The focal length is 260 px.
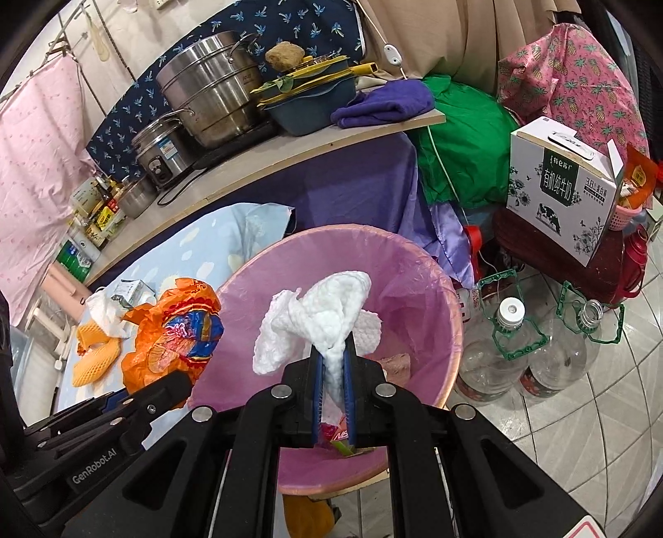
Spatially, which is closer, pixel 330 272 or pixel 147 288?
pixel 330 272

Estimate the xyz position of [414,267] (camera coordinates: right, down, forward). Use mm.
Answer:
(66, -9, 201)

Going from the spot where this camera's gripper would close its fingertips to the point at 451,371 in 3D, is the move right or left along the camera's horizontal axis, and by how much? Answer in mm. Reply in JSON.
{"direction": "right", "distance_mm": 70}

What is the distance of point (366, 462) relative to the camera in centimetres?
12.4

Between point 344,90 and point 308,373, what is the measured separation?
542mm

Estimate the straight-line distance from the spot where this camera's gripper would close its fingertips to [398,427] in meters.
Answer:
0.072

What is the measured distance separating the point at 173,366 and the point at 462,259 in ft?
2.109

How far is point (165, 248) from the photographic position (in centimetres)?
46.8

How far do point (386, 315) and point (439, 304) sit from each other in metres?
0.118

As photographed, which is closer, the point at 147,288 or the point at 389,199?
the point at 147,288

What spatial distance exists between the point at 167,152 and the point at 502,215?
105.0 cm

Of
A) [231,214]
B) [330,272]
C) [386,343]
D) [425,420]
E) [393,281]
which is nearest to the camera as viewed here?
[425,420]

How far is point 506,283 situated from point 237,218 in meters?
0.820

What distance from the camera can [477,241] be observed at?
0.569 meters

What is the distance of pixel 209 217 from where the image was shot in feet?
1.533

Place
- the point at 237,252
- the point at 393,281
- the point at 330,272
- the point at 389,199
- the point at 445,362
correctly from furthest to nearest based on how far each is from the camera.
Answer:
the point at 389,199 → the point at 237,252 → the point at 330,272 → the point at 393,281 → the point at 445,362

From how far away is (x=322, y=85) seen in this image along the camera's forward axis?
1.308 feet

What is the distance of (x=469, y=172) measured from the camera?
0.500m

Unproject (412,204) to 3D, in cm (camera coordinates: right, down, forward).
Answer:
(19.7, -18.3, 60.0)

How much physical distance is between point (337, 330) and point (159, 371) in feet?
0.372

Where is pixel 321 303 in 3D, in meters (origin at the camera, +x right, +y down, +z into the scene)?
(-0.005, 0.012, 0.118)

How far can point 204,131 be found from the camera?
567 millimetres

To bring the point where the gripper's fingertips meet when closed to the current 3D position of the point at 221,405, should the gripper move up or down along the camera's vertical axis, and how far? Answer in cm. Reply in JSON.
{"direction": "down", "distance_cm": 8.5}

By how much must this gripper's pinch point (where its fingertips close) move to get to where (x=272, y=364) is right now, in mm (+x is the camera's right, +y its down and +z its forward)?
(-34, 10, 1)

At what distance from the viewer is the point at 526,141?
36.4cm

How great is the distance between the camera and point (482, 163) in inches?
18.37

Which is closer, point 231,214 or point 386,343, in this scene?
point 386,343
